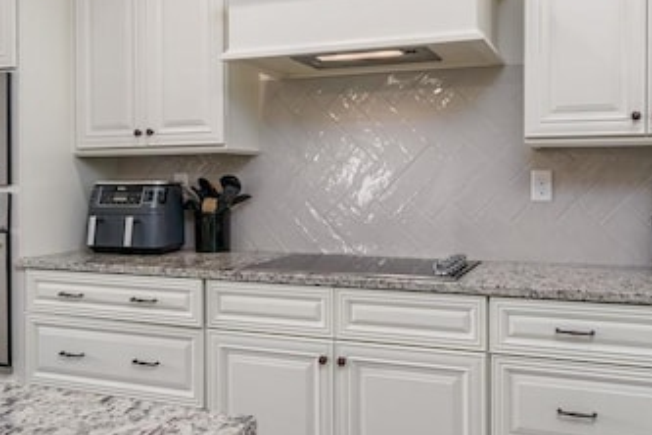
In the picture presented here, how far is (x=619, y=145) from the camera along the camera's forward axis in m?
2.36

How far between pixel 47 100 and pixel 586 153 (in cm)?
223

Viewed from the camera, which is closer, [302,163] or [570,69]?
[570,69]

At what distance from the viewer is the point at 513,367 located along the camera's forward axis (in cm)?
203

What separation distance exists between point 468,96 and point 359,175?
562 mm

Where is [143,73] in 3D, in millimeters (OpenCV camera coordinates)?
(-782, -621, 2774)

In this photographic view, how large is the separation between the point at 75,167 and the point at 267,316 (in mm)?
1297

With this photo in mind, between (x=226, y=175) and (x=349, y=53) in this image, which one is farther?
(x=226, y=175)

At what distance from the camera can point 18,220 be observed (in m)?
2.68

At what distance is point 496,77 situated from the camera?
8.48 feet

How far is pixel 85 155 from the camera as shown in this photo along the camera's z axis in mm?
3002

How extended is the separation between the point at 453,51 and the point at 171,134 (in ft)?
3.97

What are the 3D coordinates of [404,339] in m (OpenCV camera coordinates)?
(0.25, 0.39, 2.15)

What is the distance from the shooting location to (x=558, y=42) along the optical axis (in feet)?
7.16

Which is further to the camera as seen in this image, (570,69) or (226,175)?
(226,175)

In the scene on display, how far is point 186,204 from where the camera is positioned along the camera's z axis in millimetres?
2988

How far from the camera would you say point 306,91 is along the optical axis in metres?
2.87

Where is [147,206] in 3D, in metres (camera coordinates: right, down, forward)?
(-0.76, -0.05, 2.78)

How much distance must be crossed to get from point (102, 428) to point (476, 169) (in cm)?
204

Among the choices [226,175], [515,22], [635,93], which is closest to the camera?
[635,93]

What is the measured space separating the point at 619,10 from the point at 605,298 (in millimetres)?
939

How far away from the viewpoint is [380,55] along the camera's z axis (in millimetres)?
2411

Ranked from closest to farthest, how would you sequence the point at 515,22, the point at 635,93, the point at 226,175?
the point at 635,93 → the point at 515,22 → the point at 226,175
